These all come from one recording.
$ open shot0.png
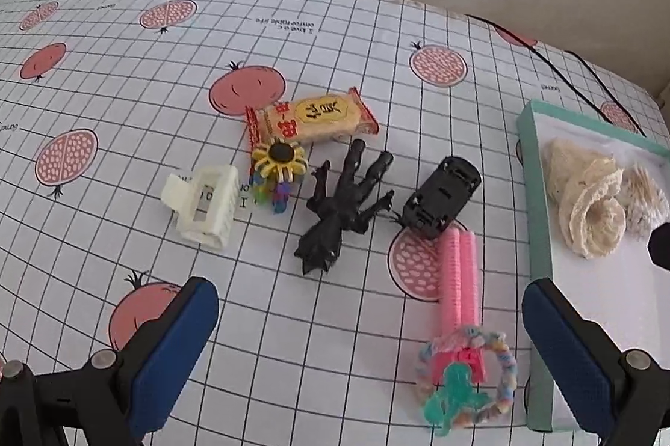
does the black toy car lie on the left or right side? Right
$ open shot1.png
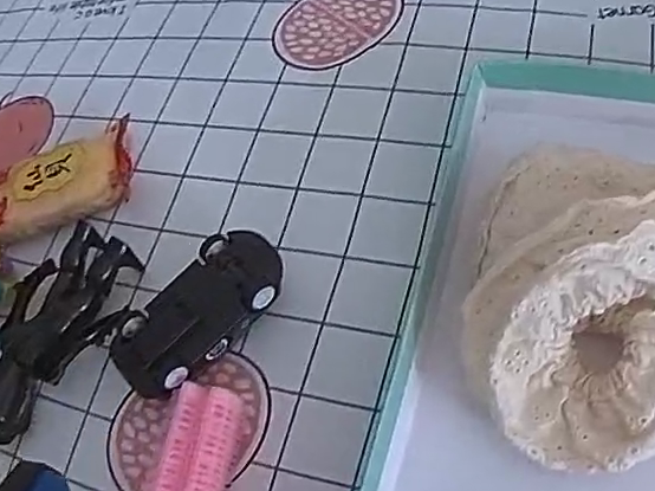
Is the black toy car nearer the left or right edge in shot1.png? Left
